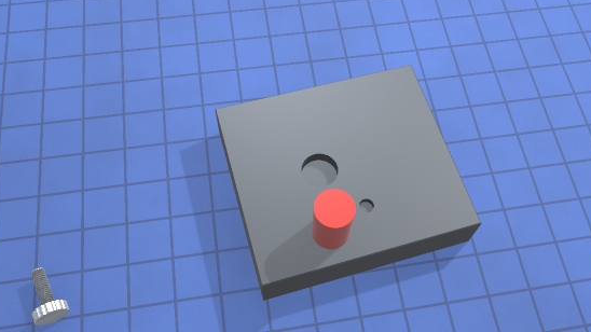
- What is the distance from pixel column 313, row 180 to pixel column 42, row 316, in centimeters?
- 13.0 cm.
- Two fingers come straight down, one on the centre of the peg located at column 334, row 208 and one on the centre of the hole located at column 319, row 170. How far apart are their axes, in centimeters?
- 3.0 cm.
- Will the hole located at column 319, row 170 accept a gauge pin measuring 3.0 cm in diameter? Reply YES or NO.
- NO.
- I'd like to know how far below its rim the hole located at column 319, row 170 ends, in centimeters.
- 0.7 cm.
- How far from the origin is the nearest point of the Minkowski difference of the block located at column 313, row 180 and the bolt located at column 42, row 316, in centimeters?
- 8.1 cm.
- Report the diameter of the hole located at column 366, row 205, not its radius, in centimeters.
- 0.7 cm.
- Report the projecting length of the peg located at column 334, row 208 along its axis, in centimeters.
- 2.6 cm.
